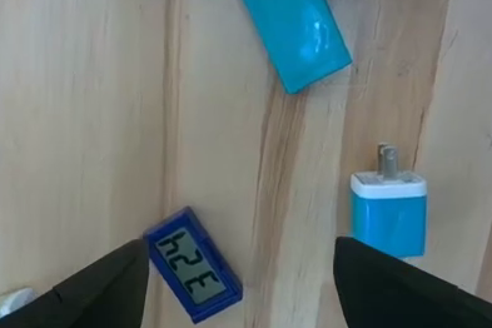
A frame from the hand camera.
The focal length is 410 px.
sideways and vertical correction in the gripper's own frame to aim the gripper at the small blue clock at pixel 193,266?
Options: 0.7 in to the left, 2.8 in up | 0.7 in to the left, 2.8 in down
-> 0.7 in to the left, 2.8 in down
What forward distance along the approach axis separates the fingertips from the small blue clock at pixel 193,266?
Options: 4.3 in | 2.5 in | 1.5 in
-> 4.3 in
